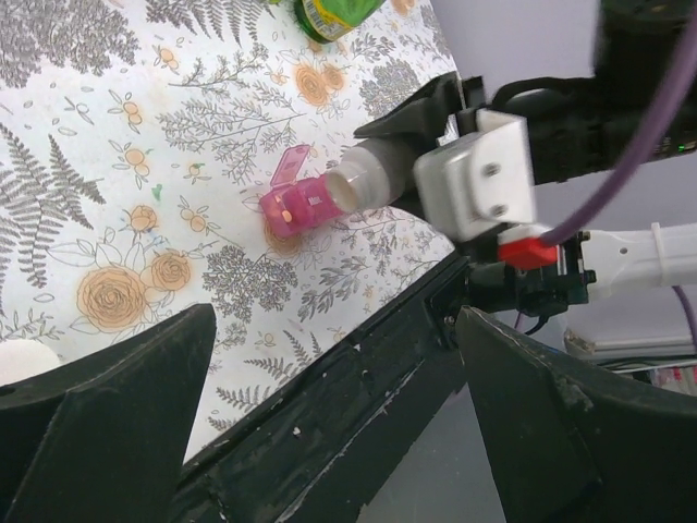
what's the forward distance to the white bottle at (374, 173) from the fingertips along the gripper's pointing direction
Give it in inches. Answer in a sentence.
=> Projected onto the approach axis, the distance from the fingertips to the white bottle at (374, 173) comes to 6.2 inches.
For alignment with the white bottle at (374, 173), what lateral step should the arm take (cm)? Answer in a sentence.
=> The sideways correction needed to align the end effector with the white bottle at (374, 173) is 2.4 centimeters to the right.
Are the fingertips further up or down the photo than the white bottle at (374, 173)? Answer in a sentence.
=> The fingertips are further down in the photo.
